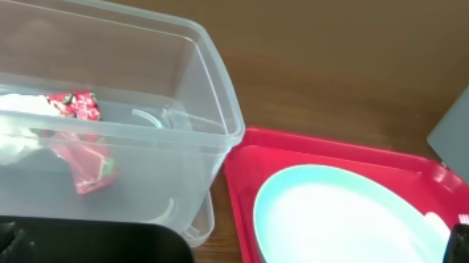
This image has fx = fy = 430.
The camera is separated from the light-blue plate @ (358,239) by 370 mm.
The lateral offset of the light-blue plate @ (358,239) from the gripper fingertips is 103 mm right.
